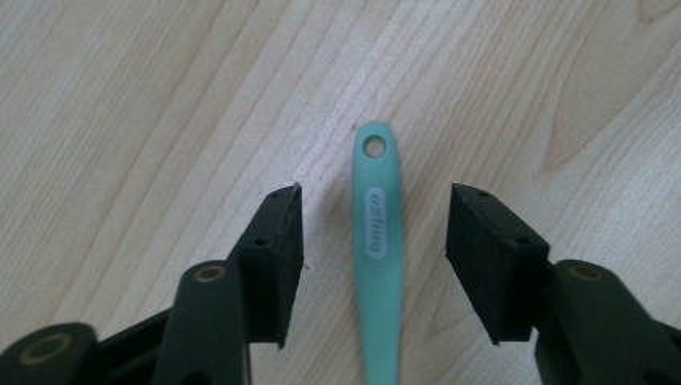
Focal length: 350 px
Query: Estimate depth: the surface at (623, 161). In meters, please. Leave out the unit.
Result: 0.118
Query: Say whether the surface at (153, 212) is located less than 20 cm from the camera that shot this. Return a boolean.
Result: True
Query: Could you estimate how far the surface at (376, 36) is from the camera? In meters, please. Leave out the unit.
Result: 0.125
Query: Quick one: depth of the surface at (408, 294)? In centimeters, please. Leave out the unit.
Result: 13.0
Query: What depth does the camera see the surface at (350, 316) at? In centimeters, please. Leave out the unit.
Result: 13.3
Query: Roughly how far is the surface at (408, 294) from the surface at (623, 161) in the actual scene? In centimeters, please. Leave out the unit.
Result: 8.7
